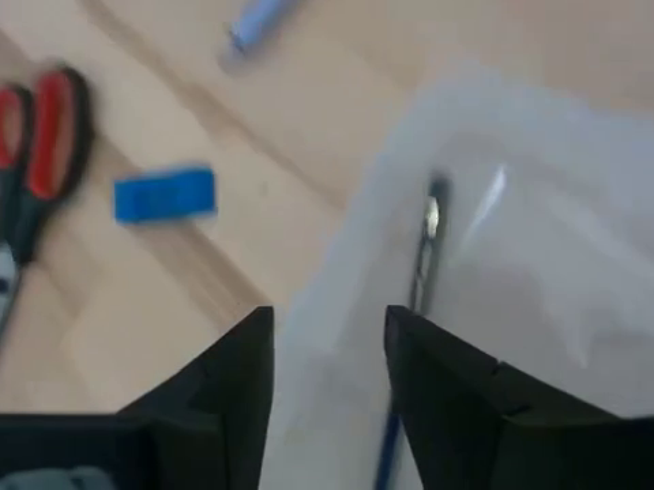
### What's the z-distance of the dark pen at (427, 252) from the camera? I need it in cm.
15.6 centimetres.

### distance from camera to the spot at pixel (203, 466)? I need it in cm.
4.8 centimetres.

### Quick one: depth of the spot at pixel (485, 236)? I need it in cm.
15.2 centimetres.

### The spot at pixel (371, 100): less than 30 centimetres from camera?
Yes.

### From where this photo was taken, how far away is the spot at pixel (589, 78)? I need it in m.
0.150 metres.

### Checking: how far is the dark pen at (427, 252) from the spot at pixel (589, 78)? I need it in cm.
7.6 centimetres.

